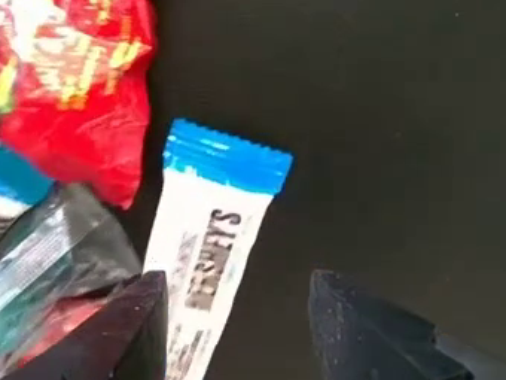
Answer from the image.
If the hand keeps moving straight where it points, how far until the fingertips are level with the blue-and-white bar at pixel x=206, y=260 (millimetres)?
Around 27 mm forward.
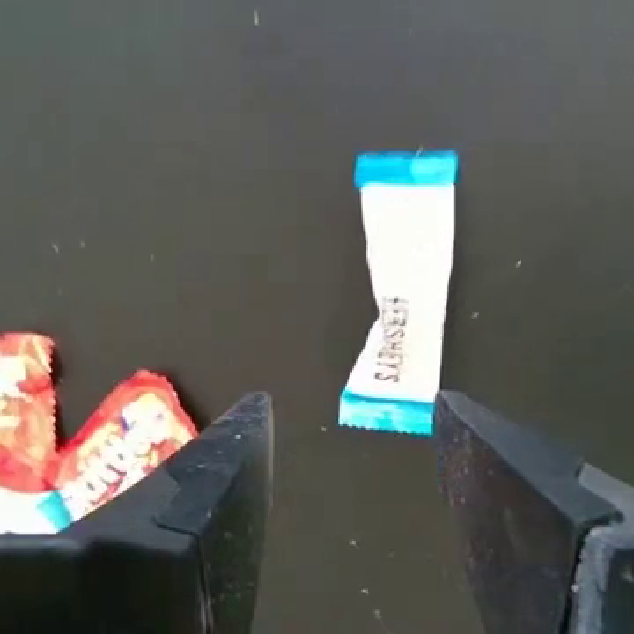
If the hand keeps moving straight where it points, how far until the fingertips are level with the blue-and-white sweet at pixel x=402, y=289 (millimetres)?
Around 84 mm forward.
